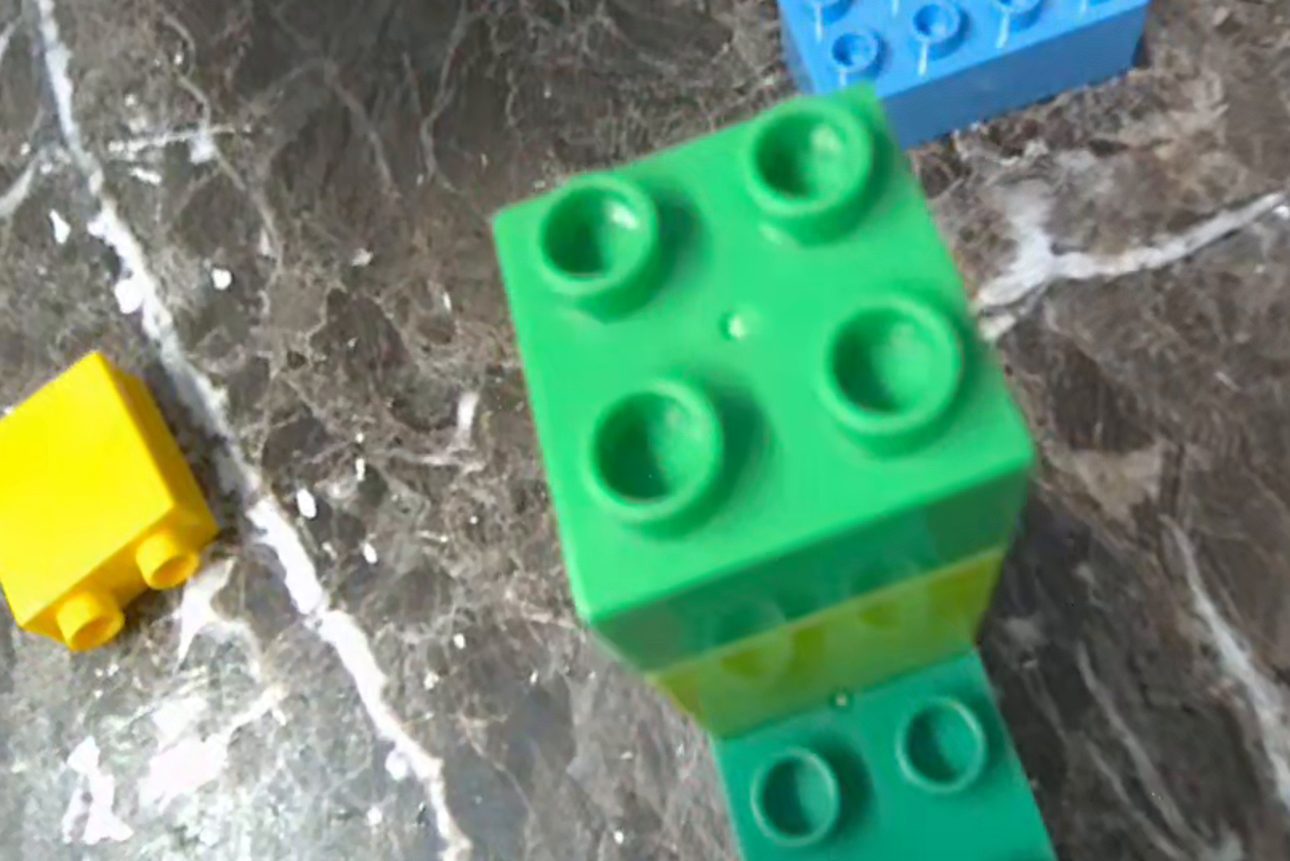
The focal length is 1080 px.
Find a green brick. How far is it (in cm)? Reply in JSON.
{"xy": [769, 398], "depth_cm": 7.4}
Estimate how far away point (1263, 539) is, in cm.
17.6
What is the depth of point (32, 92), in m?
0.262
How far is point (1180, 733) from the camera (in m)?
0.167
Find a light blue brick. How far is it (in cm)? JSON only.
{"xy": [994, 12], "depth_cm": 20.2}
